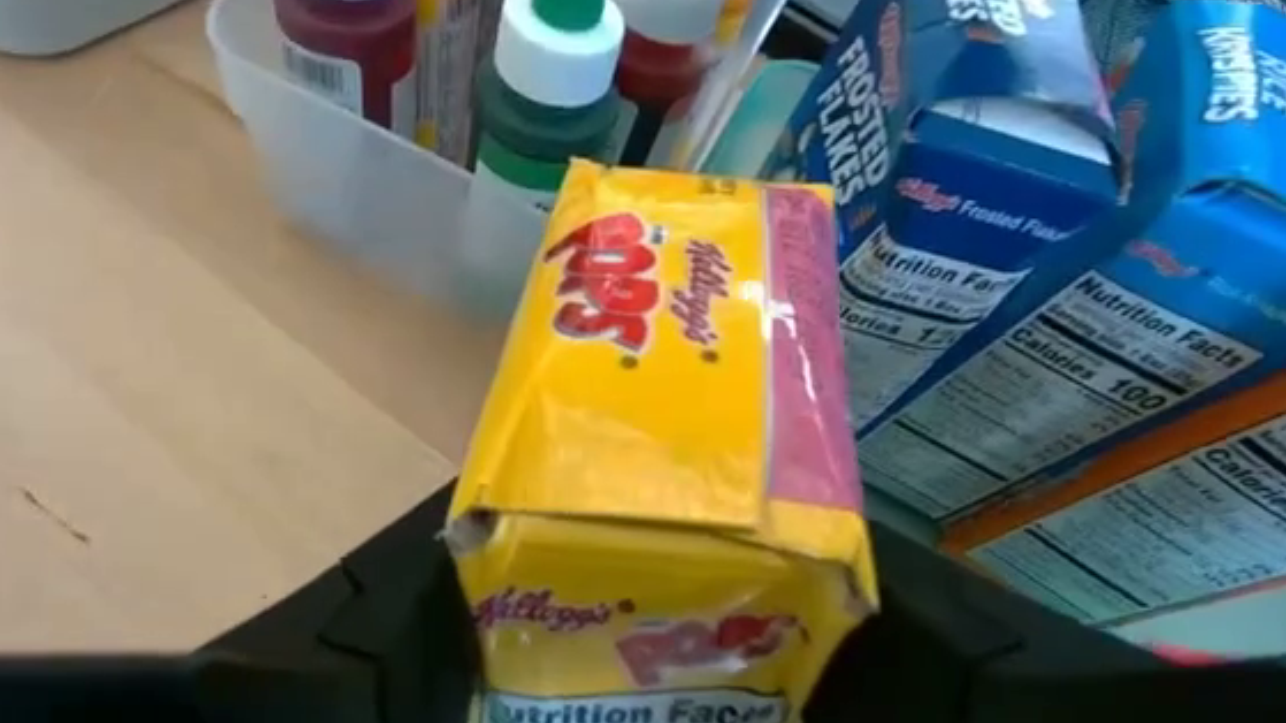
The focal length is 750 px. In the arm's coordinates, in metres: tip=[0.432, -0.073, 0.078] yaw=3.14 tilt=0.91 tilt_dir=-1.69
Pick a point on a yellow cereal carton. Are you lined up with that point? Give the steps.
Yellow cereal carton: at (668, 406)
Going straight down, the gripper lands at: (632, 505)
Offset right in the picture: about -0.006 m (measured parallel to the ground, though from here the point appears right of the landing spot)
Offset up in the picture: about -0.003 m
Picture right, in the arm's axes = (cos(yaw), sin(yaw)) = (cos(3.14), sin(3.14)) = (-1.000, 0.002)
Picture up, in the arm's axes = (-sin(yaw), cos(yaw)) = (-0.002, -1.000)
Move = offset right * picture right + offset up * picture up = -0.006 * (-1.000, 0.002) + (-0.003) * (-0.002, -1.000) = (0.006, 0.003) m
New position = tip + move = (0.432, -0.073) + (0.006, 0.003) = (0.438, -0.070) m
Distance to move = sqrt(0.006^2 + 0.003^2) = 0.007 m
Lined up (within 0.02 m)? 0.007 < 0.02, so yes
